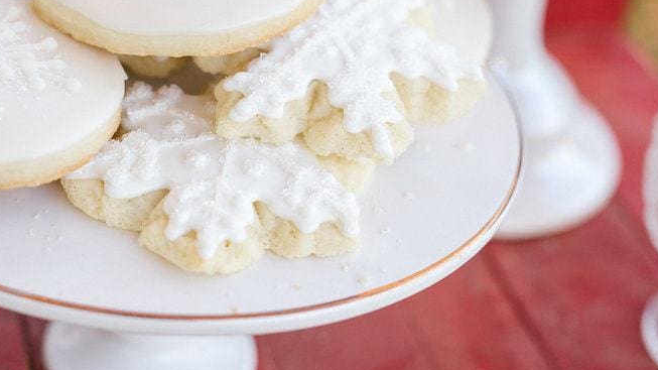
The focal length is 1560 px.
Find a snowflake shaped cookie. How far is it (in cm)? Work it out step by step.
Position in the image: (215, 175)
Opposite edges: (109, 143), (357, 221)
Apparent size = √((357 − 109)² + (221 − 143)²) = 260 px
Actual size ≈ 7.5 cm
Depth = focal length × actual size ÷ apparent size = 1560 × 7.5 ÷ 260 = 45.0 cm
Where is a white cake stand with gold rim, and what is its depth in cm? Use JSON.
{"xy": [160, 304], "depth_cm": 42.7}
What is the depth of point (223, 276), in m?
0.437
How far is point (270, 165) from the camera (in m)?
0.454
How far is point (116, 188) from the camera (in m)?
0.444
